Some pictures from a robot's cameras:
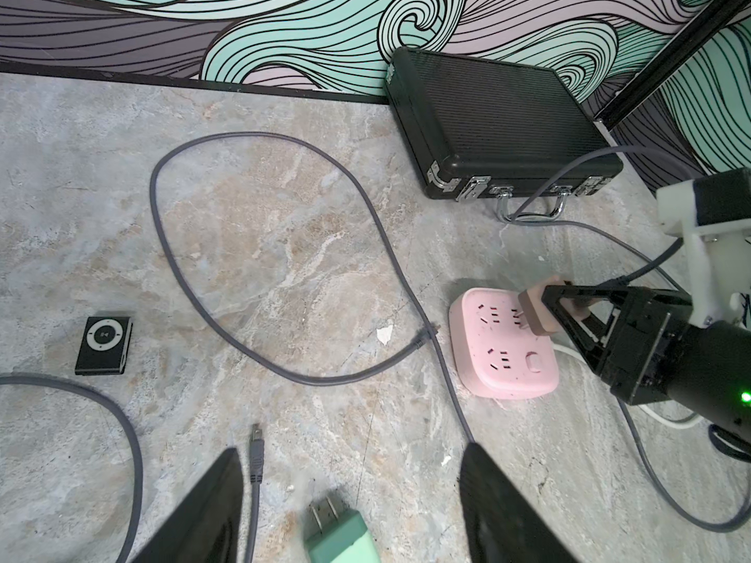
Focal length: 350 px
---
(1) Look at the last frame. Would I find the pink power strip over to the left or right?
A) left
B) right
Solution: B) right
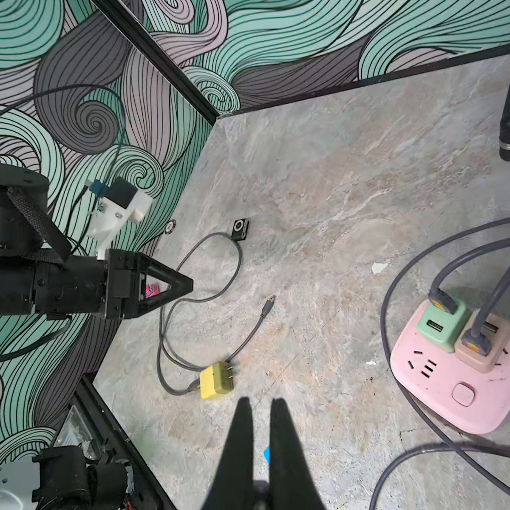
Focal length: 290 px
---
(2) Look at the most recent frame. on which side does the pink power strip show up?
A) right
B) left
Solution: A) right
